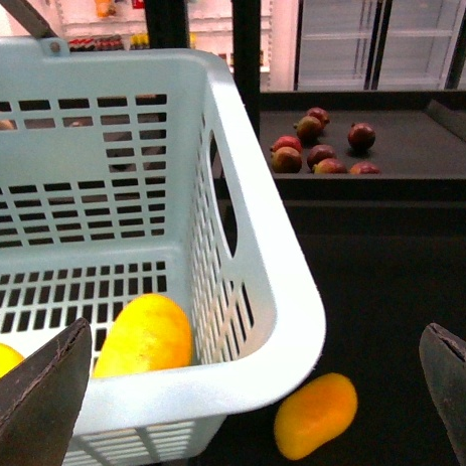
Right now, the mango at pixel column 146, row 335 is 6.6 inches from the gripper tips.
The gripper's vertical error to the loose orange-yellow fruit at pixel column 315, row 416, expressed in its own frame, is 10.7 inches down.
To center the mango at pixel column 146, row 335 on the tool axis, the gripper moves 2.2 inches left and 4.2 inches down.
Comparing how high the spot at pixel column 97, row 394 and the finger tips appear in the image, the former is lower.
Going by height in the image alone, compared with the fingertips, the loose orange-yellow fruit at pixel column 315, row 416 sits lower.
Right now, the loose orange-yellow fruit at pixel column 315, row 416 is 13.3 inches from the gripper tips.
